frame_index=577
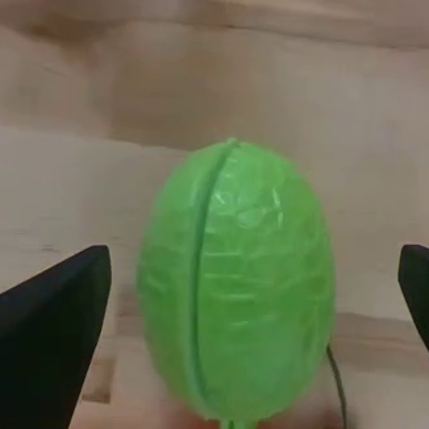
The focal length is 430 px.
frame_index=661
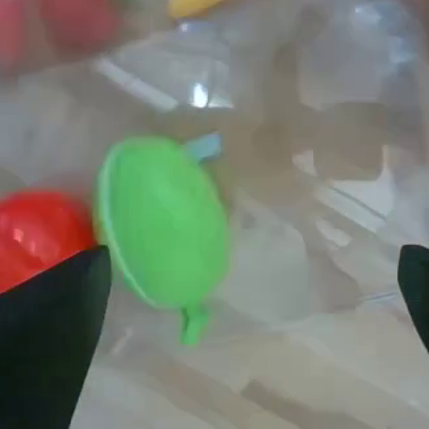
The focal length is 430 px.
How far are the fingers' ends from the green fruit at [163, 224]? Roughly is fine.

0.06 meters

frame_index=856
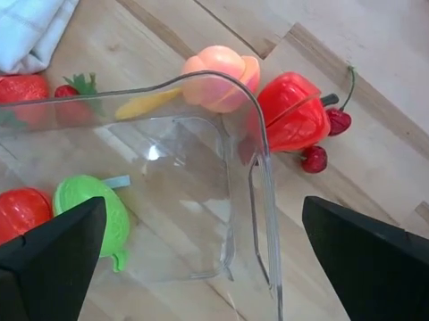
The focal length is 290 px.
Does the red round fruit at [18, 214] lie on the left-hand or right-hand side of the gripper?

left

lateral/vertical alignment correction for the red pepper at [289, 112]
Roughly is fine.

right 0.06 meters, then up 0.01 meters

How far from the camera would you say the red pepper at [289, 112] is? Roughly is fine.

0.21 meters

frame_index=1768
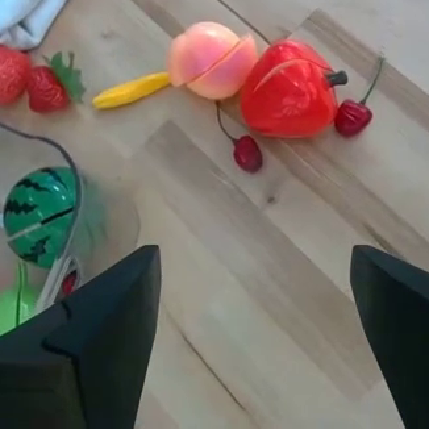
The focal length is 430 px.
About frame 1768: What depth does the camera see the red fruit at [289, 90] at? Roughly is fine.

0.25 meters

